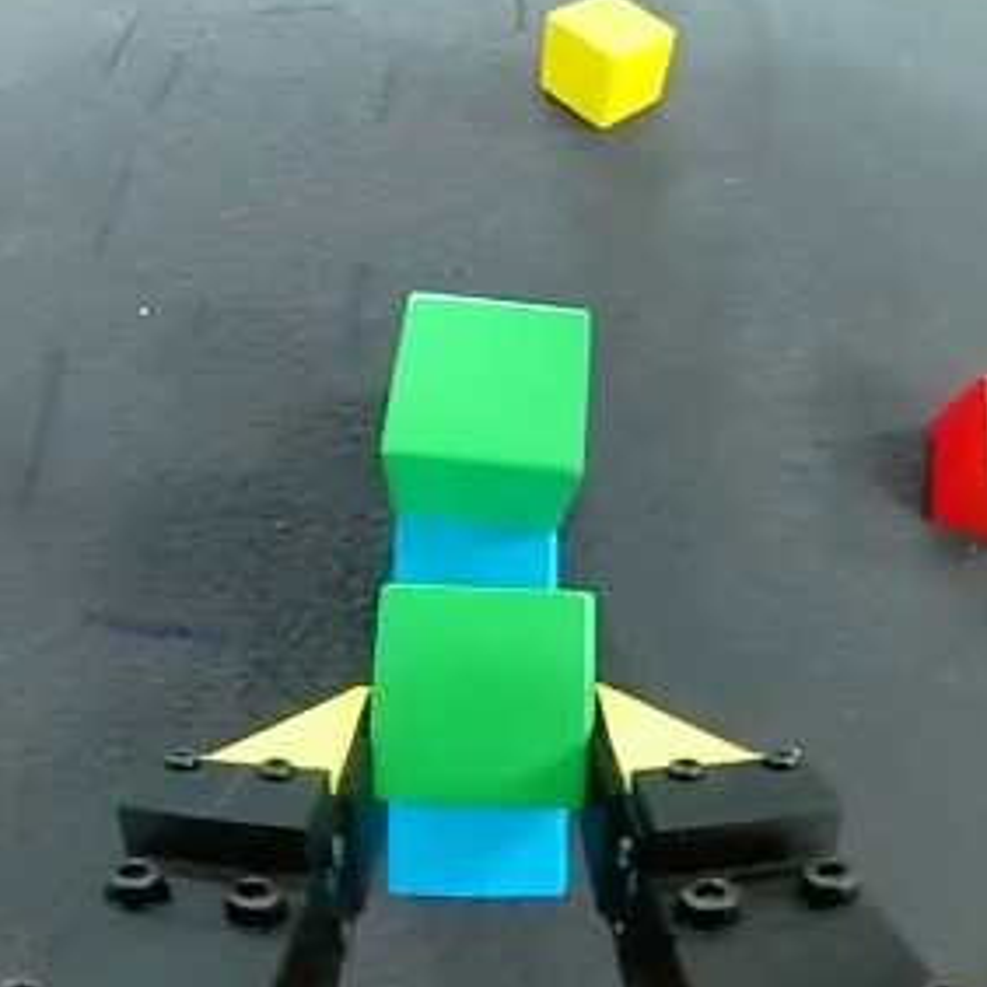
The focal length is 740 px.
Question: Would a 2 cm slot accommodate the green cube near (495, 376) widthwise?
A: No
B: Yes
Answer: A

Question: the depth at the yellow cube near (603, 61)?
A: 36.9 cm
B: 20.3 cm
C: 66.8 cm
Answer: B

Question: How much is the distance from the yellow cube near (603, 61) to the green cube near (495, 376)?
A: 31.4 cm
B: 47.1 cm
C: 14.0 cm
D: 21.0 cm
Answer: C

